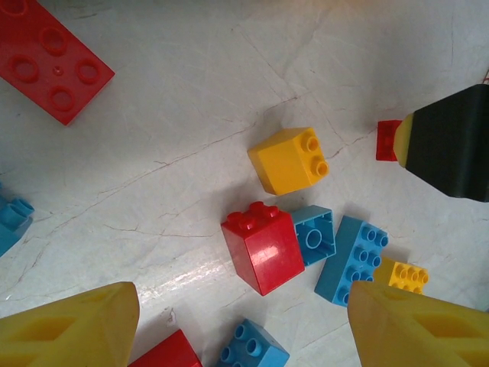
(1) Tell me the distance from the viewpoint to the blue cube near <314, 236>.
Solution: 0.199 m.
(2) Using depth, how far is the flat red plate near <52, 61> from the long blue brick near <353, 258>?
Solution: 0.213 m.
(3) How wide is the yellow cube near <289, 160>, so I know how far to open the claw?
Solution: 0.042 m.
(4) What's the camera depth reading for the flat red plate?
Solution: 0.121 m.
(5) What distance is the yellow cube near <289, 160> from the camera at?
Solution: 0.174 m.
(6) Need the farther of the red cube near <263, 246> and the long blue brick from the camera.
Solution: The long blue brick.
